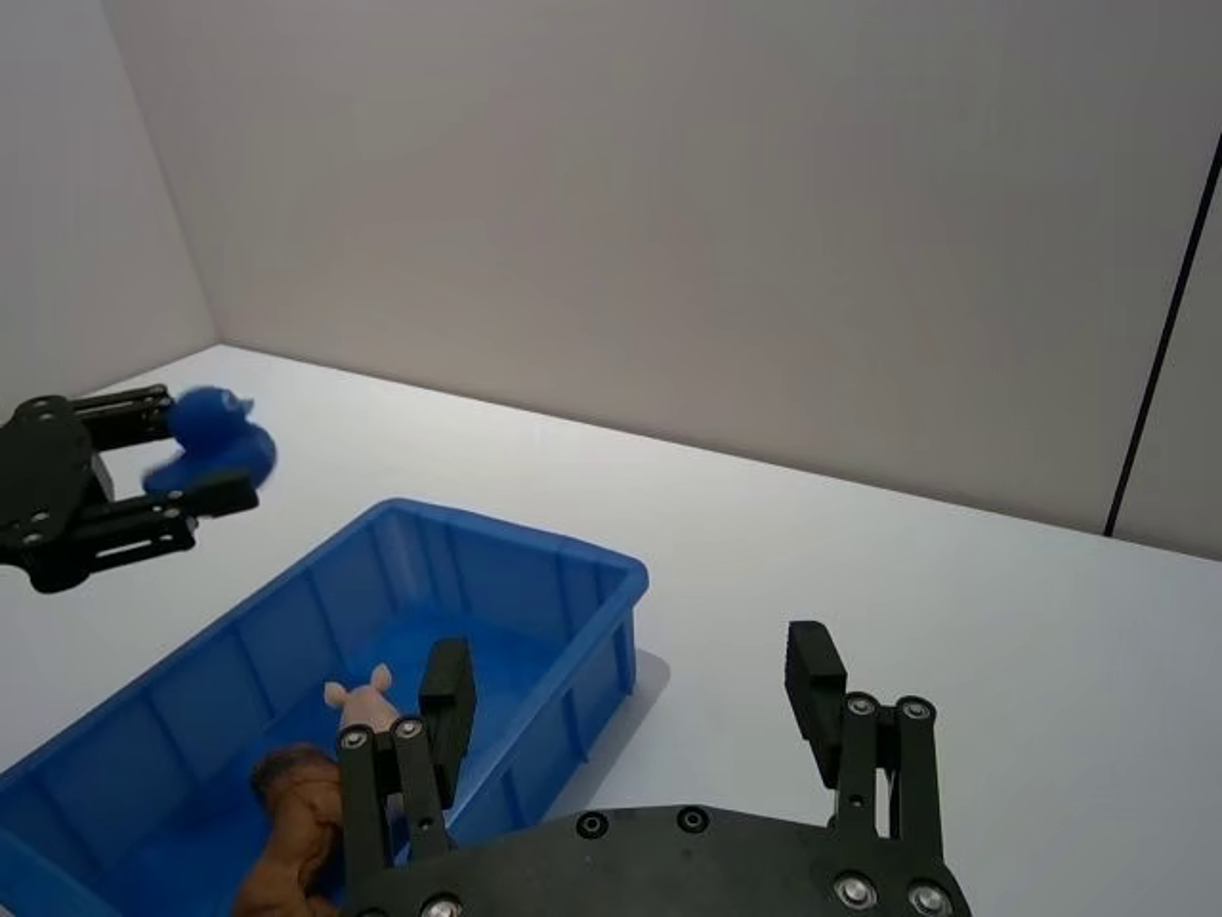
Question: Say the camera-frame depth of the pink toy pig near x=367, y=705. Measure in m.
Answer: 0.334 m

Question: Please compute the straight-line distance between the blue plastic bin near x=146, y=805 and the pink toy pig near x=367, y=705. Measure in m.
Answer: 0.112 m

